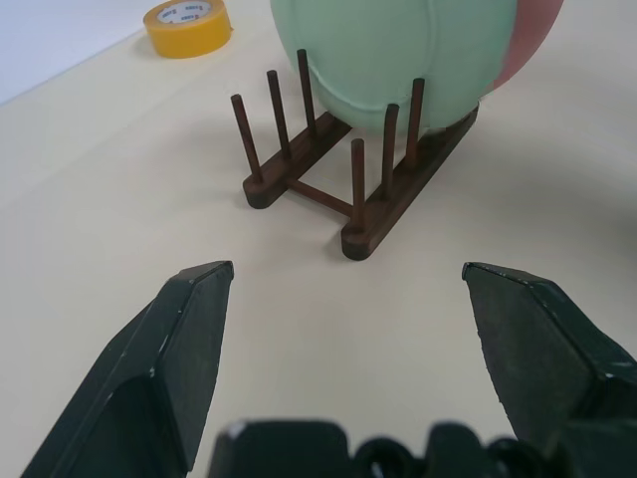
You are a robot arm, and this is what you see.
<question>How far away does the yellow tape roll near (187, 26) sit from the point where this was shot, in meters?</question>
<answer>~0.479 m</answer>
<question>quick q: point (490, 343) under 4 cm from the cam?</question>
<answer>no</answer>
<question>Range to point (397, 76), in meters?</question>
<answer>~0.265 m</answer>
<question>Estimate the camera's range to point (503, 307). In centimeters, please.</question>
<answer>~8.5 cm</answer>
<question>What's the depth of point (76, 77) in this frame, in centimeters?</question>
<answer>~49.8 cm</answer>
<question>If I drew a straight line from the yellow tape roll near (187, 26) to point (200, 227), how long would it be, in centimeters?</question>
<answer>~31.3 cm</answer>
